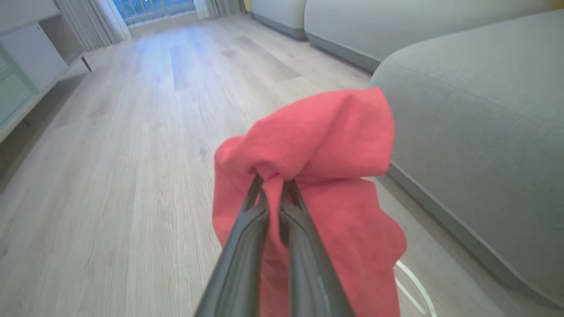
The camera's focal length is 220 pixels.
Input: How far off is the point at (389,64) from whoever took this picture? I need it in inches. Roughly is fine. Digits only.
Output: 19
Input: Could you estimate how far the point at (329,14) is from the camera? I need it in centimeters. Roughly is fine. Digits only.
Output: 128
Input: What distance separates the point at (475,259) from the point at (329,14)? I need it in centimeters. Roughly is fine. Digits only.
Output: 135
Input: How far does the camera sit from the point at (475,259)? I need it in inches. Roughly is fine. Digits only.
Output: 18
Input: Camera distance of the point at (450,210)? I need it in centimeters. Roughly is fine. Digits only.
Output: 42
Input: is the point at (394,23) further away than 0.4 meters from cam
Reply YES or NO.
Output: YES
